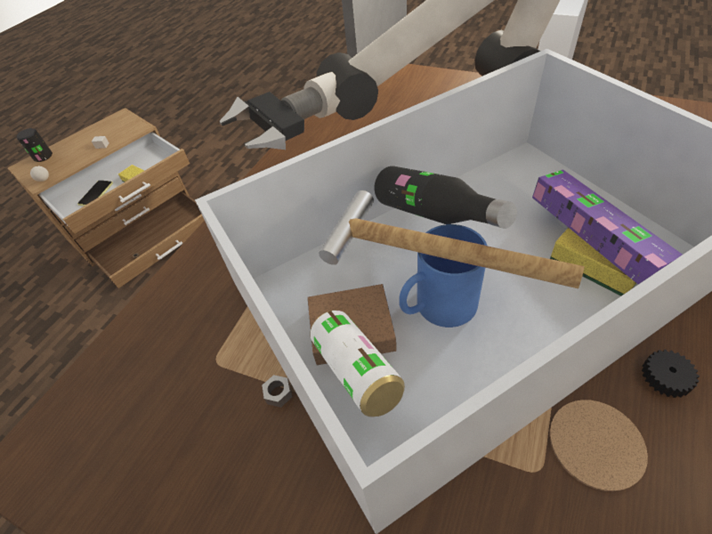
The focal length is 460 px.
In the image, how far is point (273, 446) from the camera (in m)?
0.536

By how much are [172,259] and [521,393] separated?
0.576 m

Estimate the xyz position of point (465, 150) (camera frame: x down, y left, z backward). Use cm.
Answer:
(-19.7, -18.5, -77.6)

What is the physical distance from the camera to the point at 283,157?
35.47 inches

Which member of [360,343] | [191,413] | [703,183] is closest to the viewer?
[360,343]

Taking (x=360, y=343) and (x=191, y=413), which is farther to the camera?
(x=191, y=413)

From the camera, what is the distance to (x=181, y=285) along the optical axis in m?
0.711

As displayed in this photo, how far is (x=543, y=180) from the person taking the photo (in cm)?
66.9

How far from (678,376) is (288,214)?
0.526 metres

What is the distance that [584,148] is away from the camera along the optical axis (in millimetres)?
750

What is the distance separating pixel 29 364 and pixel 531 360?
1898mm

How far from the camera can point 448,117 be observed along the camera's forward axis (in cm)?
70.3

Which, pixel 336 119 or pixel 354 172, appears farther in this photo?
pixel 336 119

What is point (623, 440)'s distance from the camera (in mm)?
500

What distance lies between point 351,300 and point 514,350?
0.221 meters

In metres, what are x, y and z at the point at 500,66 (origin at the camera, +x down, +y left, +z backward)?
(-0.338, -0.244, -0.771)

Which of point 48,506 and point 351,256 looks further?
point 351,256

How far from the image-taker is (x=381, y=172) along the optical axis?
67.3 centimetres

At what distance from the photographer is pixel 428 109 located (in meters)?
0.672

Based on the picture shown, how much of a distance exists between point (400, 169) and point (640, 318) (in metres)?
0.348

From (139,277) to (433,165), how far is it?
62.03 inches

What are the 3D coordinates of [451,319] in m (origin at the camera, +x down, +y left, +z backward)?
(0.069, -0.126, -0.600)

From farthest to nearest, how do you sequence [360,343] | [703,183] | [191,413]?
[703,183] → [191,413] → [360,343]
